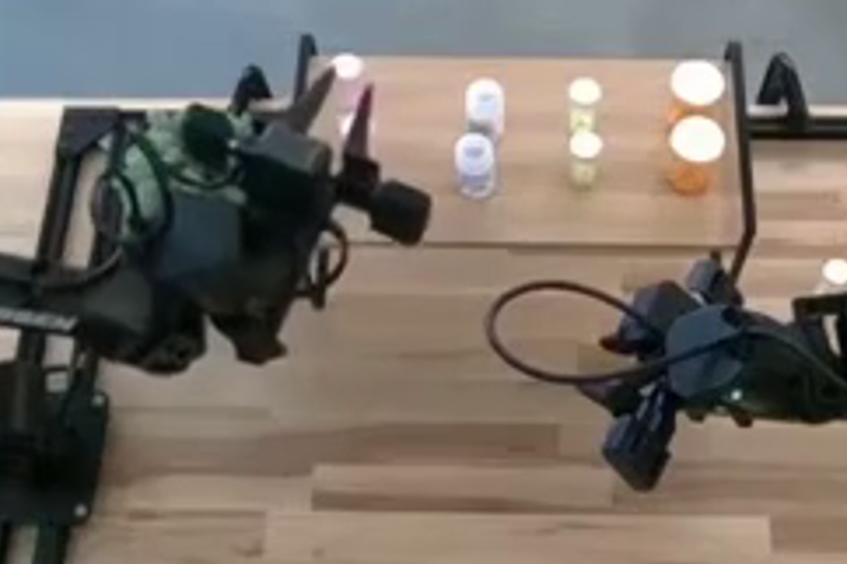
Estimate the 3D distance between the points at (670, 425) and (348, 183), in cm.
29.7
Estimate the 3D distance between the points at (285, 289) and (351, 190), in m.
0.089
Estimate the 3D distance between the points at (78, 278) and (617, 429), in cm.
38.7
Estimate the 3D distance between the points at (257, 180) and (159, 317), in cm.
11.9
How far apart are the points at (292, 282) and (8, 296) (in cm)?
18.5
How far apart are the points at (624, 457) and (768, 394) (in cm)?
12.0
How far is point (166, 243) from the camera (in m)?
0.713
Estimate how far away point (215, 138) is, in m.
0.798
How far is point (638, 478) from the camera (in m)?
0.796
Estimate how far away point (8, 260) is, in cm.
73.5
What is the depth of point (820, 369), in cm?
71.3
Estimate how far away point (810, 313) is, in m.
0.736
